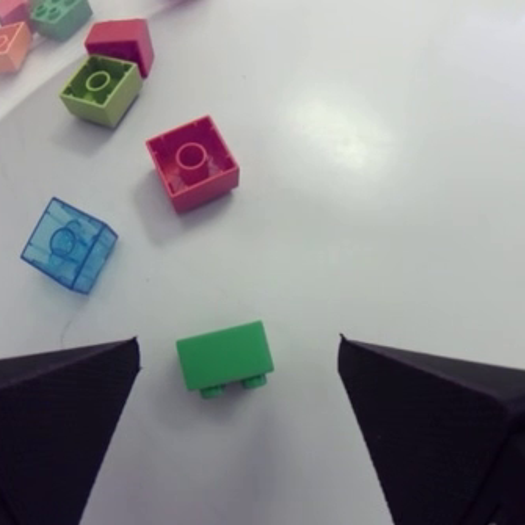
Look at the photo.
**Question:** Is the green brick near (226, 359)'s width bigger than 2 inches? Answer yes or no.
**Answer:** No.

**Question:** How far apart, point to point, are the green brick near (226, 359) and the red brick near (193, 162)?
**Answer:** 8.9 centimeters.

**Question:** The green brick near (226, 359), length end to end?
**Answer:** 3.1 centimeters.

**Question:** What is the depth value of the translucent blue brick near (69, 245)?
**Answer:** 14.0 centimeters.

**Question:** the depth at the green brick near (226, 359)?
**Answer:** 12.1 centimeters.

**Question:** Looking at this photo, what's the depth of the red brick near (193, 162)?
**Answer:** 15.7 centimeters.

